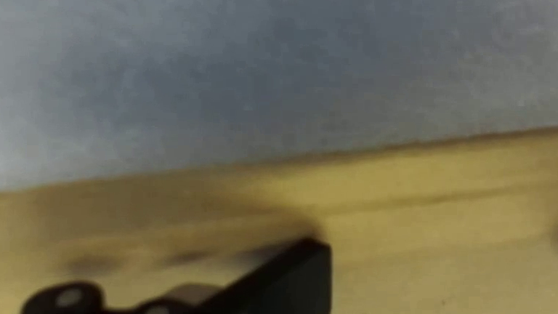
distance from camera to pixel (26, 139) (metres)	0.104
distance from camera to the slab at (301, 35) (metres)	0.095
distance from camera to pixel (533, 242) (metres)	0.148
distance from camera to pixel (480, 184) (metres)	0.129
